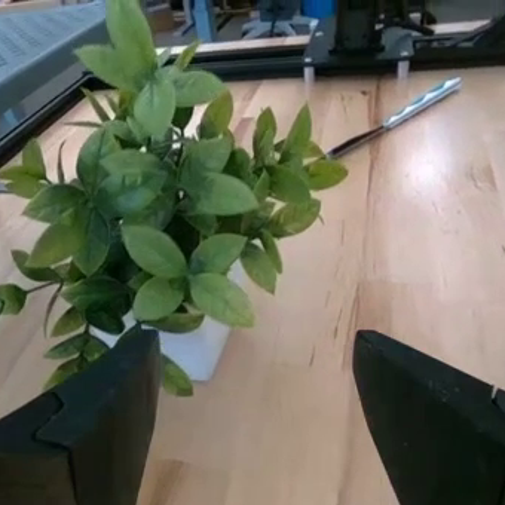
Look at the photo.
### how far do my fingers have to go to hit the thin knife @ <391, 119>, each way
In inches, please. Roughly is fine. Positive means right and down and forward.
[+6, -1, +15]

